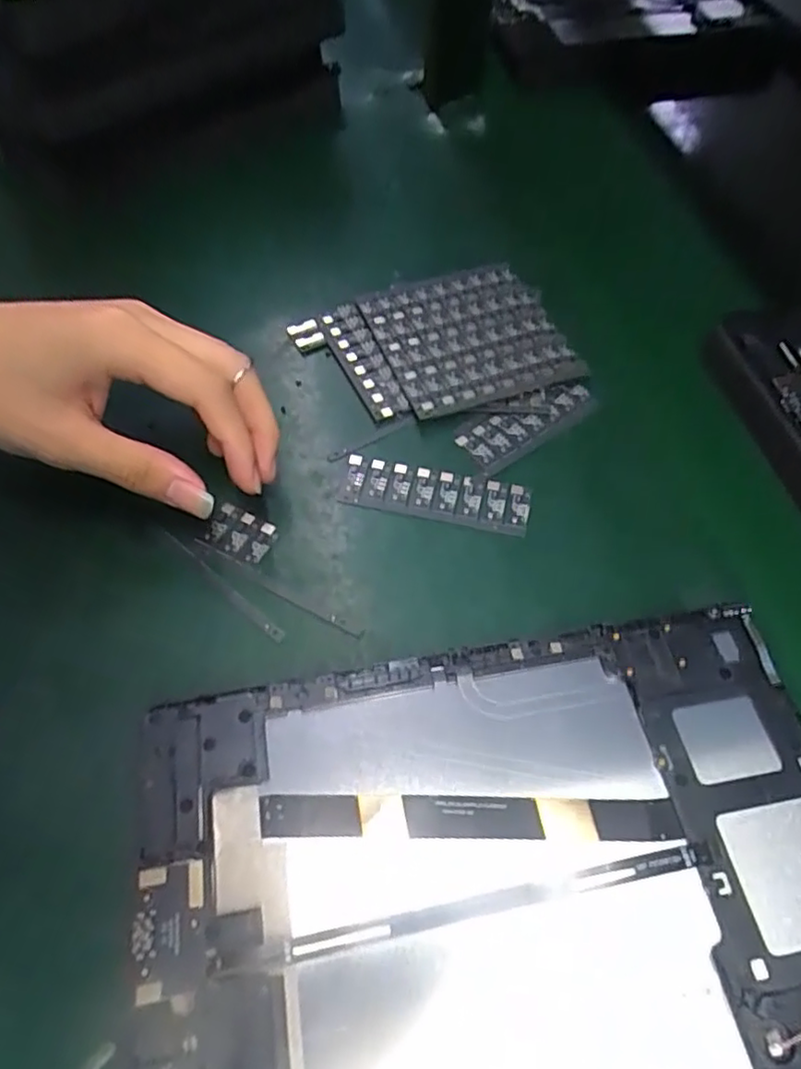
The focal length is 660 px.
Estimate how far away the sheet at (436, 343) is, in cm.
39.3
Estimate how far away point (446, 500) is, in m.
0.34
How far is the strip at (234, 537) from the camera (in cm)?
32.7
